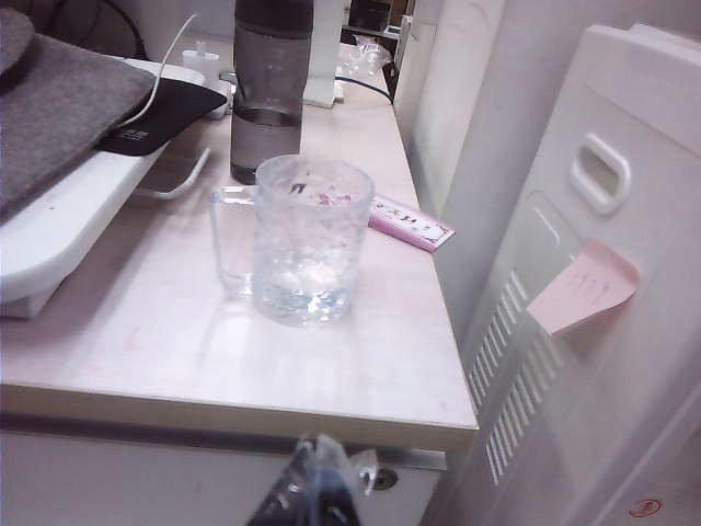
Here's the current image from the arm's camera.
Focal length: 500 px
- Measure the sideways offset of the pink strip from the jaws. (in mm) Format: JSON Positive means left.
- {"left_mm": -52}
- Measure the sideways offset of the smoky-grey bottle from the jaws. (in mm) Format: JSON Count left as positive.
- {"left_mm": 78}
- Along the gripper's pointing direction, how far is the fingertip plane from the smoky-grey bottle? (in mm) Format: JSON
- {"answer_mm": 422}
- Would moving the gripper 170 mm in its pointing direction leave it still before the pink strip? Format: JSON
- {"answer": true}
